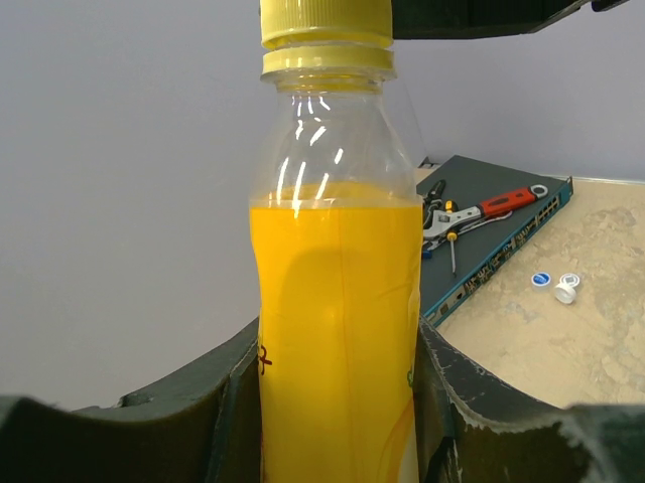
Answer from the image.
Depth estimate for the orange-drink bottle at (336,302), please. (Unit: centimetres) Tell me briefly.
9.2 cm or so.
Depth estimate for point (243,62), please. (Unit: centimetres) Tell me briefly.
75.1 cm or so.
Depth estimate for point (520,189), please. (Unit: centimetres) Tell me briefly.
77.2 cm or so.
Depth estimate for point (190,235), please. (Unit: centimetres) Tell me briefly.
74.8 cm or so.
